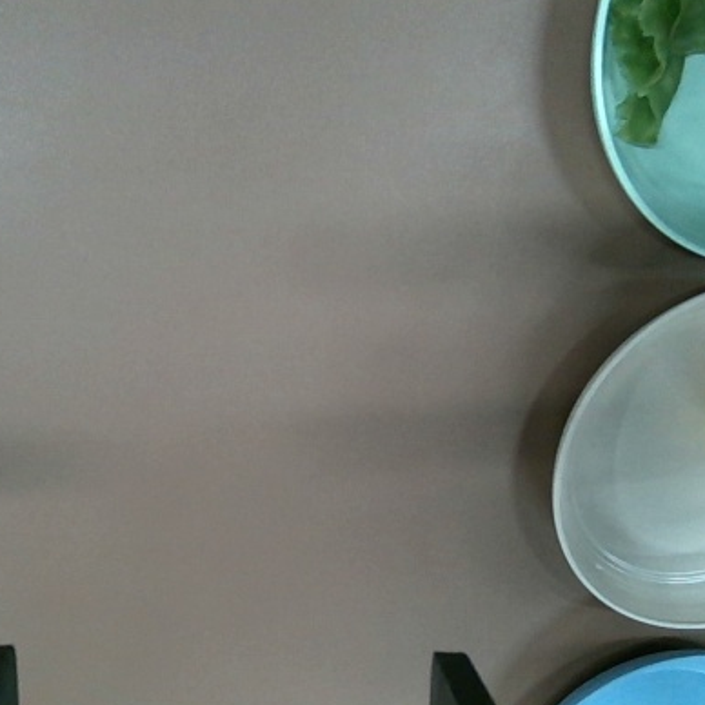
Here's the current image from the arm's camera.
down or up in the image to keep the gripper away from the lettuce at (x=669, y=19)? down
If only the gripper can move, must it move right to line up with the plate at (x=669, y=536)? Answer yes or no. yes
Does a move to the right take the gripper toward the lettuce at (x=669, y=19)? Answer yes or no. yes
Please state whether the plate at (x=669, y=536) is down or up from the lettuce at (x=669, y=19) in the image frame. down
